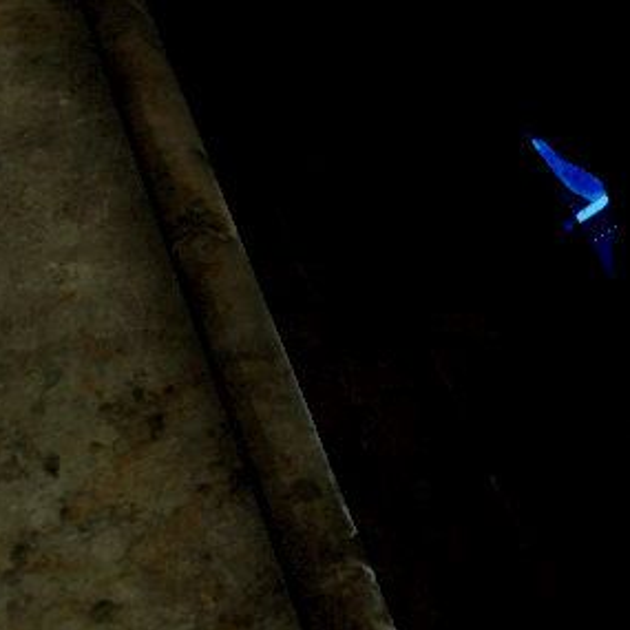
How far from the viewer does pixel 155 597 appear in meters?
0.81

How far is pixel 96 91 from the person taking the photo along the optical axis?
4.05ft

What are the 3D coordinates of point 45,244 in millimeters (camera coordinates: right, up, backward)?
(-379, 84, -1081)

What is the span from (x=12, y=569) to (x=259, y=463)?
12.5 inches

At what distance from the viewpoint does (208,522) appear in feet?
2.81

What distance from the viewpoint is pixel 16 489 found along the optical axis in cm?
89

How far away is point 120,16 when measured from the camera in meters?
1.27

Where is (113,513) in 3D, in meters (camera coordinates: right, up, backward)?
(-0.25, -0.25, -0.87)

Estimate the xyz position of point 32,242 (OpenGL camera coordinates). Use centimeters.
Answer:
(-40, 9, -108)

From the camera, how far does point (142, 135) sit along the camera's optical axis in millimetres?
1148

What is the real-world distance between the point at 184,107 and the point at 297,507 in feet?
2.25

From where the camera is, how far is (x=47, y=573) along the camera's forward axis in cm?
83

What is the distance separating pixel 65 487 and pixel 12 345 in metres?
0.22

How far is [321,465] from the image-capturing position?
875 mm

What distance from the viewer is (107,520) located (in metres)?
0.86
